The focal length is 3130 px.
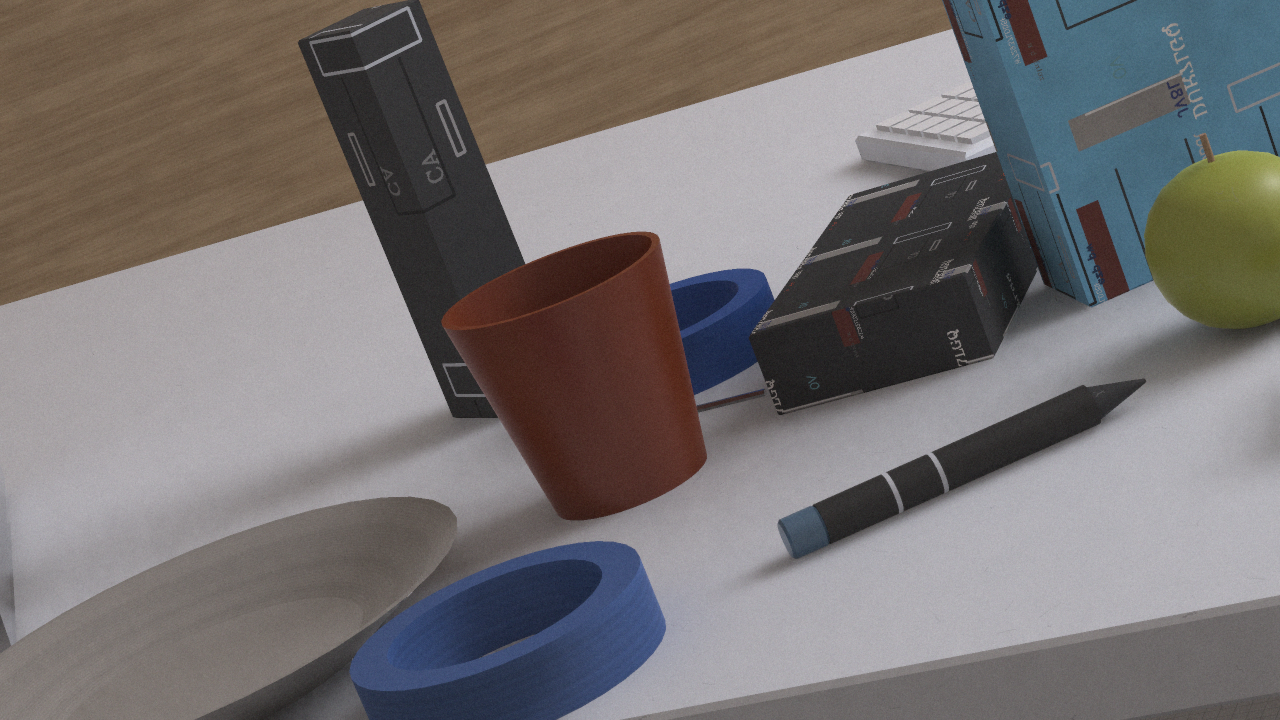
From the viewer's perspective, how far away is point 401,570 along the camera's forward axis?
115.5cm

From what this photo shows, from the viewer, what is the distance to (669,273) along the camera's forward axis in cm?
148.9

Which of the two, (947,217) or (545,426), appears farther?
(947,217)

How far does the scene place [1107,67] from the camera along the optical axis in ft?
3.829

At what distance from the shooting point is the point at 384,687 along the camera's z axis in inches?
39.30

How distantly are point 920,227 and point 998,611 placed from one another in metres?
0.344

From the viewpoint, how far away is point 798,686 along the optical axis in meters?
0.935

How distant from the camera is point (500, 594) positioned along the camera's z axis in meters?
1.065

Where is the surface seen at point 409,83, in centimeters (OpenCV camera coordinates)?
(-9.7, -11.7, 132.0)

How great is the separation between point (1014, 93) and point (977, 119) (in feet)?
1.035

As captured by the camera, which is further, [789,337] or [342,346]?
[342,346]

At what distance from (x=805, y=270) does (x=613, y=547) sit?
0.798ft

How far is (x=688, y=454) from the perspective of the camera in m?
1.169

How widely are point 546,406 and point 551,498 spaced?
4.7 cm

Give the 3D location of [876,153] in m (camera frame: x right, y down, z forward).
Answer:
(0.116, -0.101, 1.535)

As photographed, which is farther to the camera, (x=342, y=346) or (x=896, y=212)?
(x=342, y=346)

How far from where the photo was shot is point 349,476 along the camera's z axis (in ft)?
4.452
